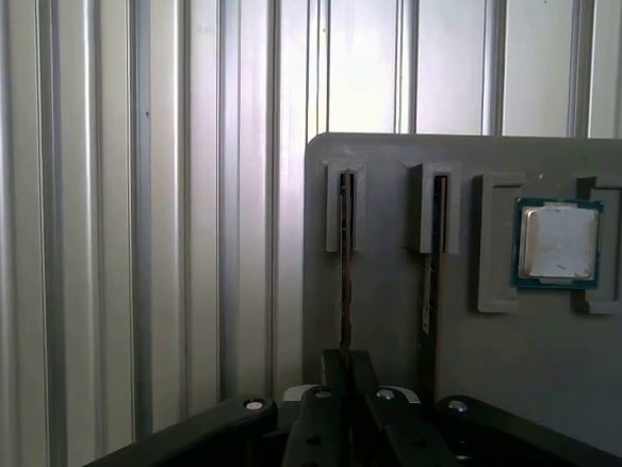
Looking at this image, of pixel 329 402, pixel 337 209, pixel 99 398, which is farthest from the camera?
pixel 99 398

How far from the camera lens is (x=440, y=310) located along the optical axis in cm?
17.7

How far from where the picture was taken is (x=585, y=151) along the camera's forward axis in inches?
7.14

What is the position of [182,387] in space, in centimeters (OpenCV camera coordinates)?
(-5.9, 7.1, 19.4)

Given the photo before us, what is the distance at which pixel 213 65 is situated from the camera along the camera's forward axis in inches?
7.33

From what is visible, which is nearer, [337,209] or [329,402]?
[329,402]

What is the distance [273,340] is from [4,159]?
0.15m

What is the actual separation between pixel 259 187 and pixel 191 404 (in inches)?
4.14

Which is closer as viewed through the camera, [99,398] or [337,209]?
[337,209]

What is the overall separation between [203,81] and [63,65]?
0.207 feet

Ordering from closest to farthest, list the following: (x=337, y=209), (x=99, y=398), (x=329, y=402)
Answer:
(x=329, y=402), (x=337, y=209), (x=99, y=398)

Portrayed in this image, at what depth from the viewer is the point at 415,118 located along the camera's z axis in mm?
187

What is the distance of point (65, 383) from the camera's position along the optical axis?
19.4 centimetres

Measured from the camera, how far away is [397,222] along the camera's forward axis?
0.600 ft

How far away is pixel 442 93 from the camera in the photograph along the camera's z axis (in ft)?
0.61

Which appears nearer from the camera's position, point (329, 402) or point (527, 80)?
point (329, 402)

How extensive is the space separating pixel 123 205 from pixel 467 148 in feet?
0.51

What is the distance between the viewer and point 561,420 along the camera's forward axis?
0.19 metres

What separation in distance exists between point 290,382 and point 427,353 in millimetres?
63

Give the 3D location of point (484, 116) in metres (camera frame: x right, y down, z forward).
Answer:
(0.077, -0.052, 0.187)

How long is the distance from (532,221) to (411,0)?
110 millimetres

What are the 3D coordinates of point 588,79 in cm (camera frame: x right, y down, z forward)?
(12.5, -6.9, 18.6)

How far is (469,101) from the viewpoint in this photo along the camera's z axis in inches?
7.33
